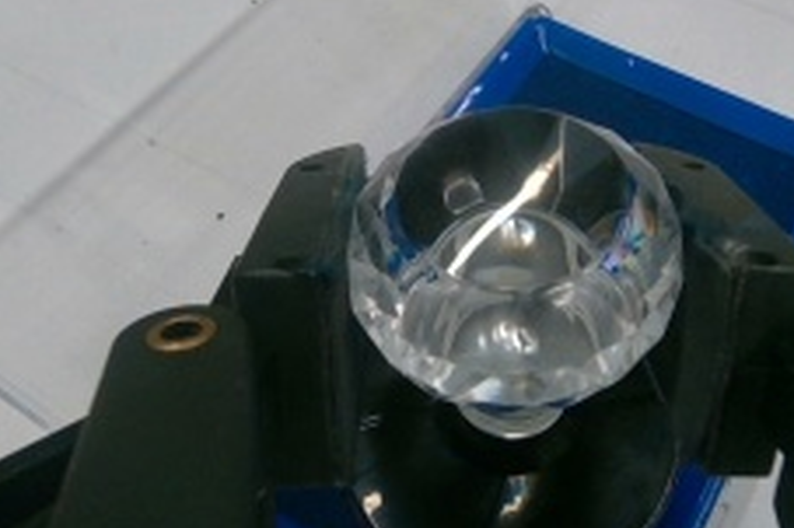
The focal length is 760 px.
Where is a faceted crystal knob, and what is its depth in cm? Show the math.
Position in the image: (515, 274)
Edge pixels: (402, 369), (624, 146)
Size in the image = sqrt((624 - 402)**2 + (369 - 146)**2) = 315 px
Real size ~ 3.7 cm
Distance from the camera = focal length * real size / size in the image = 760 * 3.7 / 315 = 8.9 cm
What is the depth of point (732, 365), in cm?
8.2
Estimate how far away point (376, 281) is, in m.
0.084
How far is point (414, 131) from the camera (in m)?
0.186
